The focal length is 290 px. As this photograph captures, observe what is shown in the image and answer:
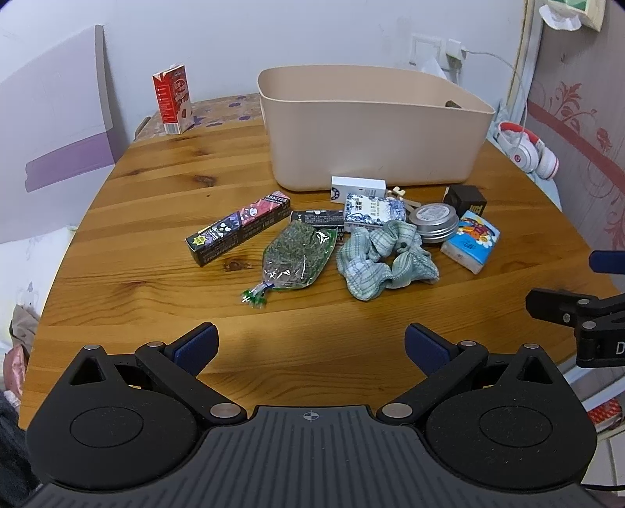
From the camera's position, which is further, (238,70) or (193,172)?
(238,70)

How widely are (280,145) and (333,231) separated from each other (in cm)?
11.1

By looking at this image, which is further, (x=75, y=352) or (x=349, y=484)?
(x=75, y=352)

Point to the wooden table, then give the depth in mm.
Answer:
(156, 188), 357 mm

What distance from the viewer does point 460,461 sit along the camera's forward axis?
4.0 centimetres

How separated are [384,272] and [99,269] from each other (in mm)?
293

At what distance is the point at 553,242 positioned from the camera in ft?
0.96

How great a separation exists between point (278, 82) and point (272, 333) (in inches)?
14.29

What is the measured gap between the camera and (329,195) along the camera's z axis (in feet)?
1.10

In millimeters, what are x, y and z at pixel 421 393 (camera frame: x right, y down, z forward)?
(29, 36, 67)

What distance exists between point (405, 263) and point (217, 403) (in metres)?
0.18

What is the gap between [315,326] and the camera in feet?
0.73

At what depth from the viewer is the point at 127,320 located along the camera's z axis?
0.721ft

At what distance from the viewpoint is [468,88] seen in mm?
677

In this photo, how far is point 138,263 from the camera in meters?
0.27

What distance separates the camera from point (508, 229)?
30.5cm

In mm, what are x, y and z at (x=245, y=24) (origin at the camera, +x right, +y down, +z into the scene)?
(-154, -540, 506)

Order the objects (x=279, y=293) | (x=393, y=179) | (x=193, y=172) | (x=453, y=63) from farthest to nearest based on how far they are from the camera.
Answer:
(x=453, y=63) > (x=193, y=172) > (x=393, y=179) > (x=279, y=293)
